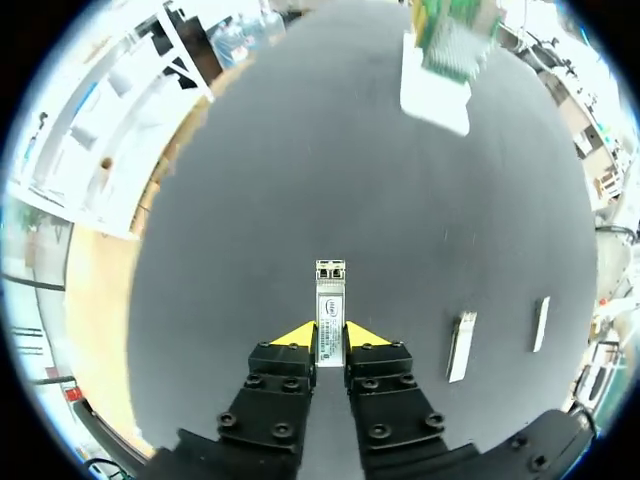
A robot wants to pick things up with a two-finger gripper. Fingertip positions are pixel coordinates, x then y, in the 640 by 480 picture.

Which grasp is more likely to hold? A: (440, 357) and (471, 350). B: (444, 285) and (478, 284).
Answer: A

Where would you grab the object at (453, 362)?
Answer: [[439, 352], [474, 345]]

